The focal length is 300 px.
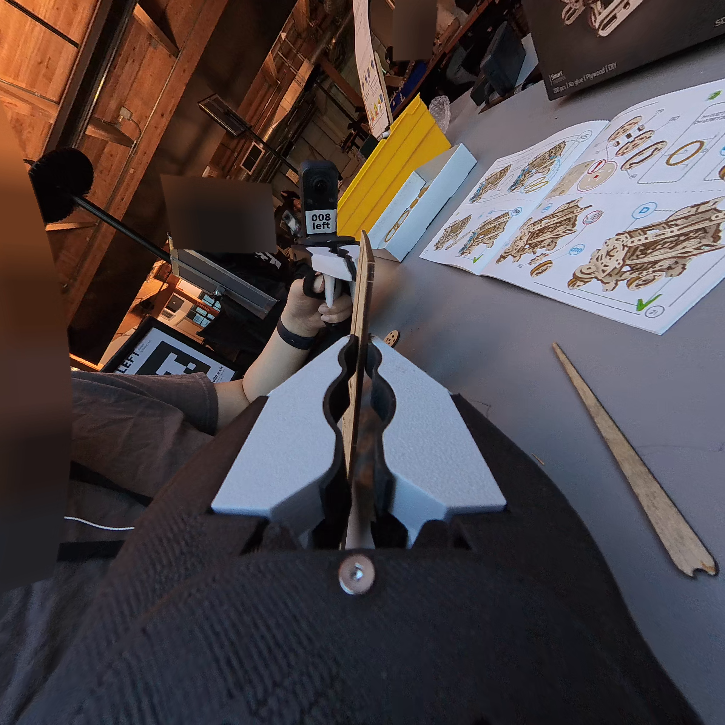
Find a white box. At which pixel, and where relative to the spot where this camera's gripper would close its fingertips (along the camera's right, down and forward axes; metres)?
(423, 200), offset (0.086, -0.211, 0.268)

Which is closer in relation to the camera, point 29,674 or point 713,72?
point 713,72

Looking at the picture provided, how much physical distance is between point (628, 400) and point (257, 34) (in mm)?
6043

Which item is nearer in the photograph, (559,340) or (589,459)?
(589,459)

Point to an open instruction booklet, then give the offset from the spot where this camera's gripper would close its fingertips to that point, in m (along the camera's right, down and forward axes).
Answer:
(588, 219), offset (0.142, -0.075, 0.036)

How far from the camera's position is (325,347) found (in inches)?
18.69

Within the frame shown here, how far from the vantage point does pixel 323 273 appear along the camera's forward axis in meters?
0.33

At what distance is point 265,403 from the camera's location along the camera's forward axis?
93 mm

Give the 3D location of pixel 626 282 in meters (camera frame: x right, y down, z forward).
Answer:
(0.131, -0.040, 0.151)

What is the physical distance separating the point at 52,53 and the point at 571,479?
492.2 cm

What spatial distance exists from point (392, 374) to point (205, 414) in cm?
43.6

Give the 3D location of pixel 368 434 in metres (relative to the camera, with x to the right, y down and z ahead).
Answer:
(0.005, 0.063, 0.266)

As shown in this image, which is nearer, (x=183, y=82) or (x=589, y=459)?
(x=589, y=459)

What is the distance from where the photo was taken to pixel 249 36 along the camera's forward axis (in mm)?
4017

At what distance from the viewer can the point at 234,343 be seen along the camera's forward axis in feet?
4.24

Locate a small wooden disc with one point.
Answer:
[391,337]

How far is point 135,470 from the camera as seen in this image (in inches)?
12.78

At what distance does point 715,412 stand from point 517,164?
0.993ft

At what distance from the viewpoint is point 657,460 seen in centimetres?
10.7

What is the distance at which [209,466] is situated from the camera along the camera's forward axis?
0.239 ft

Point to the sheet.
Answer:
(363, 282)
